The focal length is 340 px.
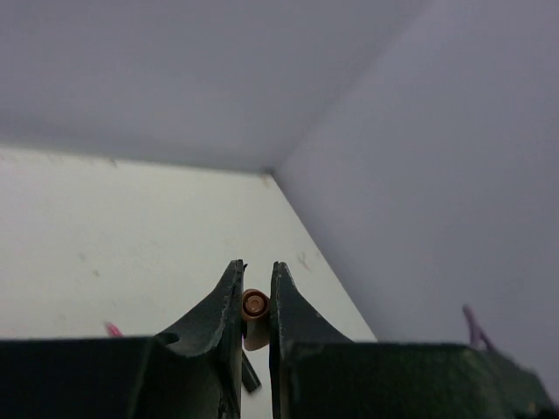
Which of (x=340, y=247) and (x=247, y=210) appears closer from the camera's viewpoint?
(x=247, y=210)

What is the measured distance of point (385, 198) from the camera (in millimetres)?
810

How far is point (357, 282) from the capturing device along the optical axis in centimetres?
84.9

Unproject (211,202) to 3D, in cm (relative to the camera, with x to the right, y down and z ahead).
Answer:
(-14.6, -1.8, 68.3)

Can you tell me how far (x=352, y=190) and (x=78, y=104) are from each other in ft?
1.989

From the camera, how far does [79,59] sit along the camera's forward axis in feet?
1.455

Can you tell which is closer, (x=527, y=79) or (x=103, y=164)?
(x=103, y=164)

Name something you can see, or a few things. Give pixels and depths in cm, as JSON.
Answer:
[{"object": "small orange pen cap", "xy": [254, 305], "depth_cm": 11.4}]

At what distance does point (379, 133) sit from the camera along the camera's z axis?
81.8 cm

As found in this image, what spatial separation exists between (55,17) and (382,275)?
75.4 cm

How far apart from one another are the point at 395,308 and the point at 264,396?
0.430 m

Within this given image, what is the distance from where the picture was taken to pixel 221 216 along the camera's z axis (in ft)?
2.214

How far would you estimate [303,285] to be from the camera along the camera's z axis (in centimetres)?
71.2

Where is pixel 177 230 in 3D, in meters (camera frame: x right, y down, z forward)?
(-0.180, 0.031, 0.571)

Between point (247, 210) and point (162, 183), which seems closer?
point (162, 183)

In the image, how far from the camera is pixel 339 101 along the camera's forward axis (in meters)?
0.869

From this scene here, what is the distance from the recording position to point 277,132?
835 millimetres

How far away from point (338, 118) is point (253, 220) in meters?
0.360
